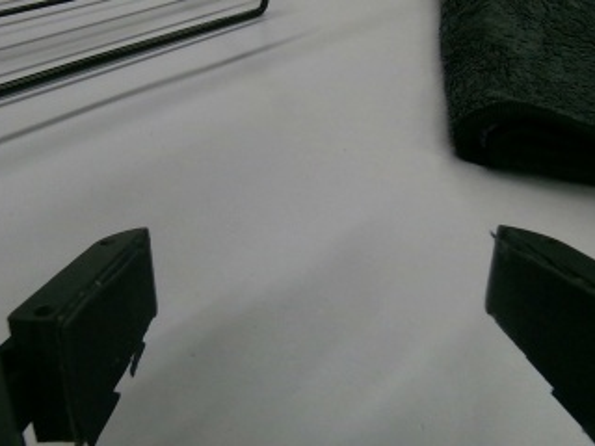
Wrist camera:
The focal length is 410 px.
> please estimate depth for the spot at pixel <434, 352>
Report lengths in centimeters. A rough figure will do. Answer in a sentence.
In this image, the depth of the spot at pixel <434, 352> is roughly 14 centimeters.
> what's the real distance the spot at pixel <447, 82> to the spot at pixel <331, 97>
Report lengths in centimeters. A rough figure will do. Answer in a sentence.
Measured in 3D, the distance from the spot at pixel <447, 82> to the spot at pixel <331, 97> is 6 centimeters.
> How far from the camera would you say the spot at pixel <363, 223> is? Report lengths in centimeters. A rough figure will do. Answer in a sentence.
The distance between the lens and the spot at pixel <363, 223> is 16 centimeters.
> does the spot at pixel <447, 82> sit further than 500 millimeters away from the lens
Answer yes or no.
No
